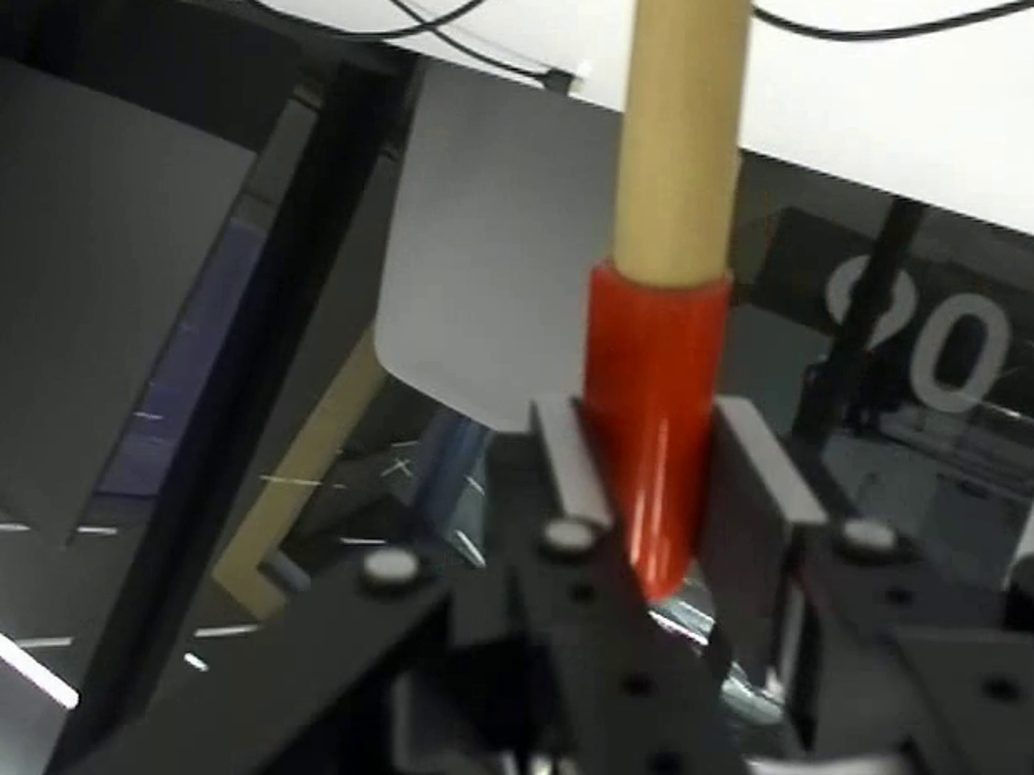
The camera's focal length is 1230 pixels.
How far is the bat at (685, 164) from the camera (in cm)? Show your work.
Actual size ≈ 1.5 cm
Edge pixels: (619, 157), (737, 171)
Size in the image = √((737 - 619)² + (171 - 157)²) = 119 px
Depth = focal length × actual size / size in the image = 1230 × 1.5 / 119 = 15.5 cm
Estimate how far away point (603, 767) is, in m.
0.089
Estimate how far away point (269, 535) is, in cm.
556.7
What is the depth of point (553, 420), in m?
0.159
